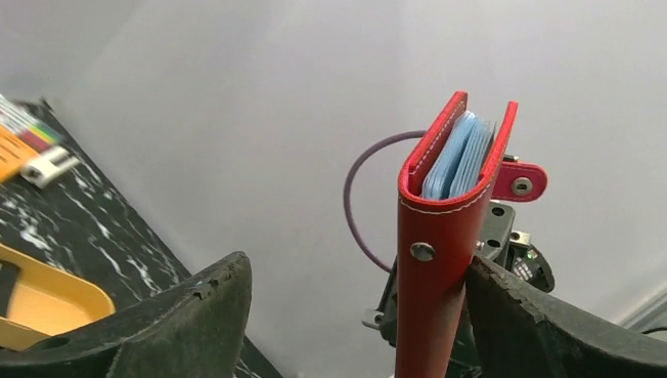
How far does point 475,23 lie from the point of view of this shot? That's 28.9 in.
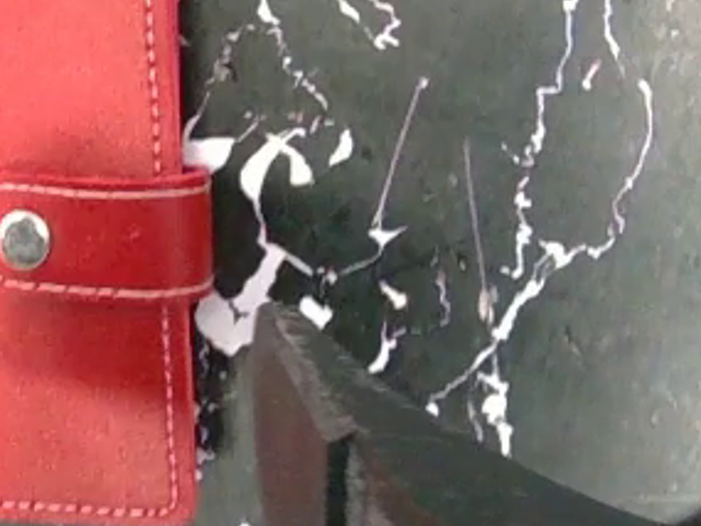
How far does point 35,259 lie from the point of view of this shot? That's 6.7 in.
